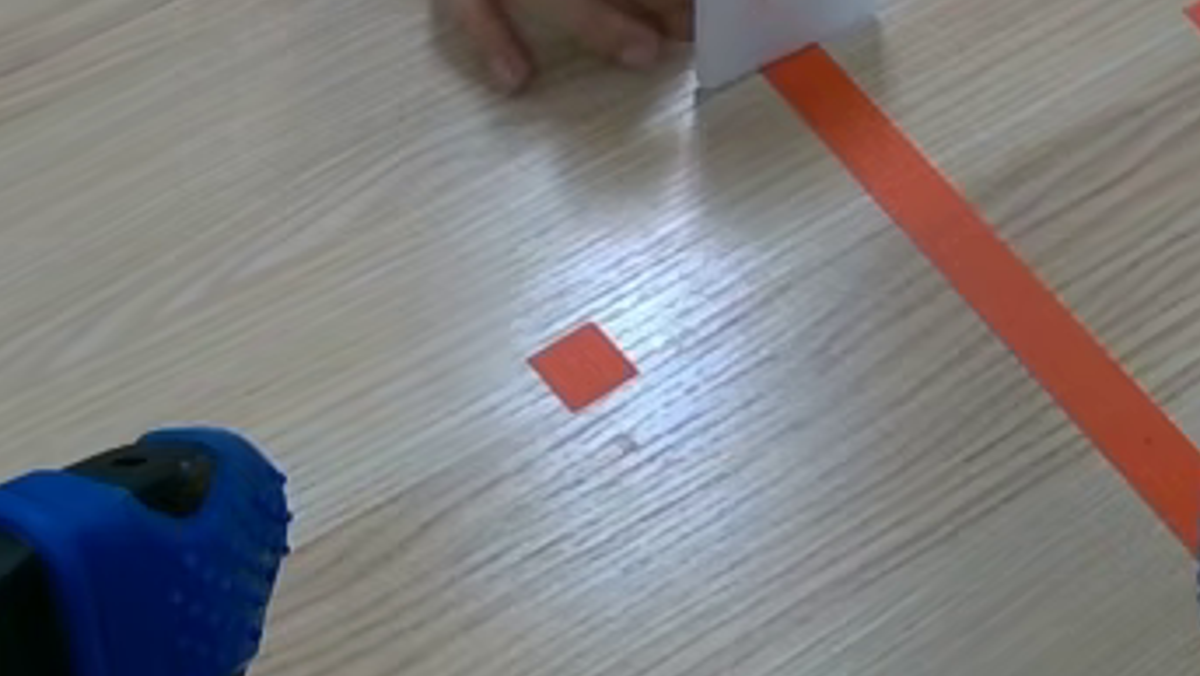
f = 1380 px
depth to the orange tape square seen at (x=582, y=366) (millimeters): 341
